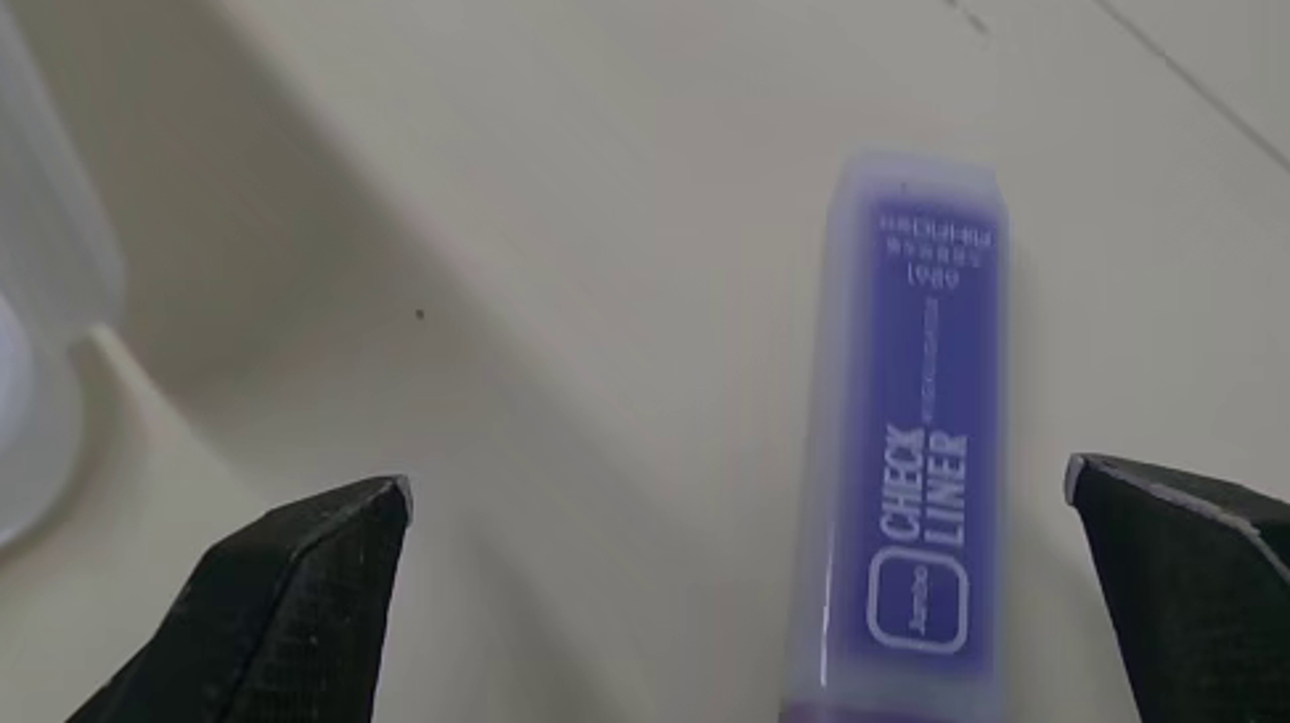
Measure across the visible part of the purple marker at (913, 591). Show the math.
True size ≈ 2.5 cm
Edge pixels: (794, 591), (998, 592)
Size in the image = √((998 - 794)² + (592 - 591)²) = 204 px
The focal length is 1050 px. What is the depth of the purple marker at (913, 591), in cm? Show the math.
Depth = focal length · true size / size in the image = 1050 · 2.5 / 204 = 12.9 cm
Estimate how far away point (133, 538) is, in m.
0.134
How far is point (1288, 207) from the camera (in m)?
0.179
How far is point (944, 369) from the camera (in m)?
0.138
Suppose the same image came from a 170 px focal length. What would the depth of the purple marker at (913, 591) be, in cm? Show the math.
Depth = focal length · true size / size in the image = 170 · 2.5 / 204 = 2.1 cm
